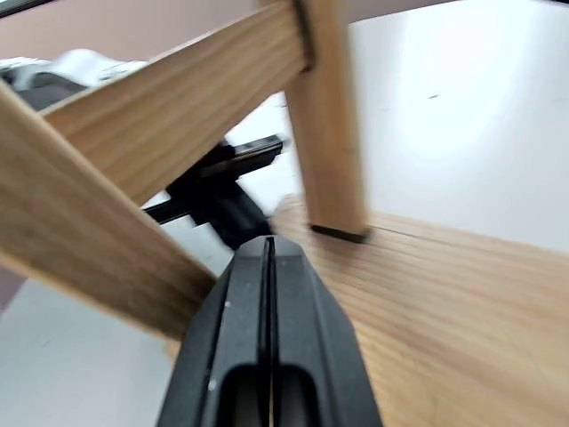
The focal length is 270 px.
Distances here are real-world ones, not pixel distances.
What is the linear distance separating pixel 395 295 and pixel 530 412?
68mm

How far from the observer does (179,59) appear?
82 mm

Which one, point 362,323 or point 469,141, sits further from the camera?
point 469,141

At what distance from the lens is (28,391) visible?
16.3 cm

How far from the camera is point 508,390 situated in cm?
11.2

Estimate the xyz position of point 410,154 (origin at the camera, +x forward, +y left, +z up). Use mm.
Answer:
(249, -123, 69)

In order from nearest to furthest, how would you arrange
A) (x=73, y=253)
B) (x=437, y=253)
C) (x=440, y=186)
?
(x=73, y=253) < (x=437, y=253) < (x=440, y=186)

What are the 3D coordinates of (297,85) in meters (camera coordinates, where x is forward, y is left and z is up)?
(0.141, -0.011, 0.074)

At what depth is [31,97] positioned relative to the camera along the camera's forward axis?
0.491 feet

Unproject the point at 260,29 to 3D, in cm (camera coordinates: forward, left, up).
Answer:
(10.4, 0.6, 7.7)

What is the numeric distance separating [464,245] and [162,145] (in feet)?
0.578

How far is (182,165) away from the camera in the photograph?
90 mm

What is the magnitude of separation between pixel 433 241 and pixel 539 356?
0.246 ft

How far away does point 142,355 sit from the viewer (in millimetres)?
166

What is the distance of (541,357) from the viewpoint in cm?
11.7

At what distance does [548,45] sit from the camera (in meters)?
0.358

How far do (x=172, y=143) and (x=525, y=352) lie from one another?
0.557ft

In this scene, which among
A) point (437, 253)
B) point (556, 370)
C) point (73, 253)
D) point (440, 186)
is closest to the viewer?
point (73, 253)

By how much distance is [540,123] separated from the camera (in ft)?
0.803

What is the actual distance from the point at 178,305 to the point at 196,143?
0.054 m

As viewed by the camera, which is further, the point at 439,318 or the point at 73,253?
the point at 439,318

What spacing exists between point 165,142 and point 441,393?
0.148 metres

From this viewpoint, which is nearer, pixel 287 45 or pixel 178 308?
pixel 178 308
